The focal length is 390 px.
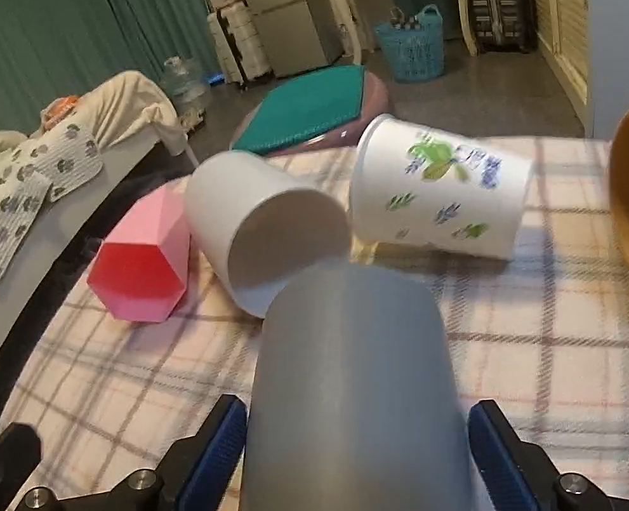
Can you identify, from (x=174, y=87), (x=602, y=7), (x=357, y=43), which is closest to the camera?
(x=602, y=7)

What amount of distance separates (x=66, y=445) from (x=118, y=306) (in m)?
0.104

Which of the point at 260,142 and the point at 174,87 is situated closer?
the point at 260,142

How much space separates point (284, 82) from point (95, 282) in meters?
2.606

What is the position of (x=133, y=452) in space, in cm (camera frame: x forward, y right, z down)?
(18.2, -10.5, 10.5)

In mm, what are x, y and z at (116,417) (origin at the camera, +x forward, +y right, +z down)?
(205, -126, 95)

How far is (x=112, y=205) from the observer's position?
164.0 centimetres

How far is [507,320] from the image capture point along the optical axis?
164mm

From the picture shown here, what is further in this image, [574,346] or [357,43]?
[357,43]

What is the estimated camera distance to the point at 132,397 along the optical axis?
21.3 cm

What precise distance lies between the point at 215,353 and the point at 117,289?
86mm

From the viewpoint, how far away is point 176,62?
2468mm

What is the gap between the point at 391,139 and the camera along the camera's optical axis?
182 mm

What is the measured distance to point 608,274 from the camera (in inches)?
6.26

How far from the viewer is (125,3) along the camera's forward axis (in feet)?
9.065

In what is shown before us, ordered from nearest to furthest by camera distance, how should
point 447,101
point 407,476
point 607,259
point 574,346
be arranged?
1. point 407,476
2. point 574,346
3. point 607,259
4. point 447,101

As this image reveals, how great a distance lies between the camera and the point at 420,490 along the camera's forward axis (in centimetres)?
7.8

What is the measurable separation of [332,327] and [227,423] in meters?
0.040

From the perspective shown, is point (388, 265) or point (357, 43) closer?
point (388, 265)

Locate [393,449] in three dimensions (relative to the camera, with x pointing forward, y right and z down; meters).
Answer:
(0.083, 0.018, 0.046)

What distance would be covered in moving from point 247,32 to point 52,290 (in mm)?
2014

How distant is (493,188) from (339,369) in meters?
0.111

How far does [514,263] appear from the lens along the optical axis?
0.186 m
